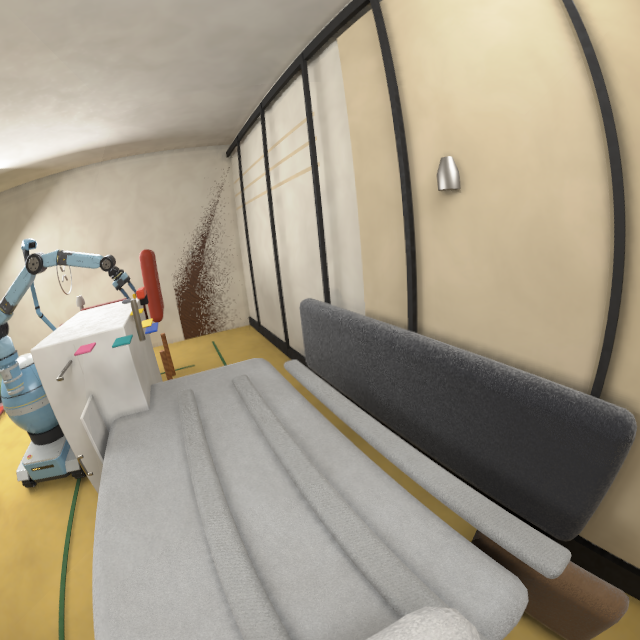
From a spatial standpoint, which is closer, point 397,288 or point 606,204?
point 606,204

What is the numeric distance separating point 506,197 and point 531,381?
557mm

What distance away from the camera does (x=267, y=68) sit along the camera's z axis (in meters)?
1.735

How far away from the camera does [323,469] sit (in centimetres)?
87.9

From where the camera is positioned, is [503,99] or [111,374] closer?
[503,99]

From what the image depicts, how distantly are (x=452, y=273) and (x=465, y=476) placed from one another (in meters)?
0.773

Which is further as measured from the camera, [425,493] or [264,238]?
[264,238]

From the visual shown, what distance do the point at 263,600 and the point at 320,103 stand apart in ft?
7.308

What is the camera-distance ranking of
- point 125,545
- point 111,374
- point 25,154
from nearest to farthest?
1. point 125,545
2. point 111,374
3. point 25,154

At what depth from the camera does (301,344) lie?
8.732 ft

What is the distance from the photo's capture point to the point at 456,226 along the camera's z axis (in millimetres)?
959

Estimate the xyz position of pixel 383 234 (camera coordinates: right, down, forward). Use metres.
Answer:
(0.289, -0.388, 1.321)

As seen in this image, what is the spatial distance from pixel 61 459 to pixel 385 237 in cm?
220.2

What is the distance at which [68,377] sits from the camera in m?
1.049

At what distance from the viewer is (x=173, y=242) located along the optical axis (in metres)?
3.482

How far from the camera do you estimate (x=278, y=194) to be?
94.78 inches

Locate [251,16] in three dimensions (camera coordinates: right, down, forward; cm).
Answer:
(-39.0, -172.6, 107.2)

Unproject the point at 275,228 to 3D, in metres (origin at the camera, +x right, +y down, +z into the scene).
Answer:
(-0.401, -0.824, 2.627)

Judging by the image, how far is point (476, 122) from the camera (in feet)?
2.449

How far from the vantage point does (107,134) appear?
6.933 feet

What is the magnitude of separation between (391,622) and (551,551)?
0.396 m

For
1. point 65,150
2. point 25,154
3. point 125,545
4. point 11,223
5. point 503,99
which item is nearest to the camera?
point 125,545

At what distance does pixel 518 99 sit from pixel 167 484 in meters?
1.629
